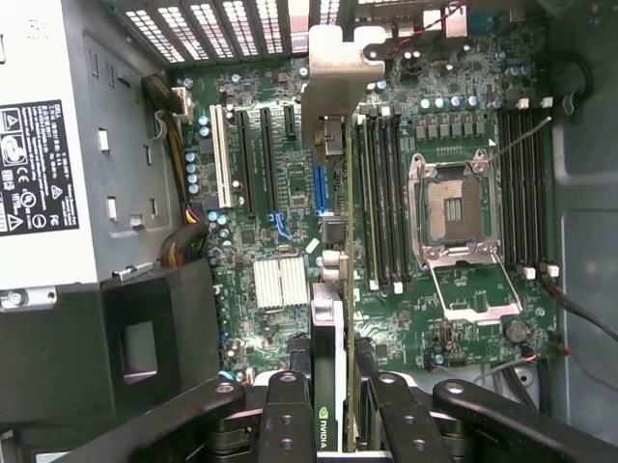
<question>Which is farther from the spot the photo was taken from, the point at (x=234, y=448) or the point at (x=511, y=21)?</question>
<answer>The farther one is the point at (x=511, y=21).</answer>
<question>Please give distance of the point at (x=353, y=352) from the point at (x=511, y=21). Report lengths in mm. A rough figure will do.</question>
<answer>About 308 millimetres.</answer>
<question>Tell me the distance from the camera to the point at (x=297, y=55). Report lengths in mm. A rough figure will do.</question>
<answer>About 321 millimetres.</answer>
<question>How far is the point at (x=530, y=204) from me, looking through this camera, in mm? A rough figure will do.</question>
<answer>I'd estimate 330 millimetres.</answer>
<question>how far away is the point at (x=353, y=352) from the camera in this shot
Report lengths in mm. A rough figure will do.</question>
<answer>133 millimetres or so.</answer>
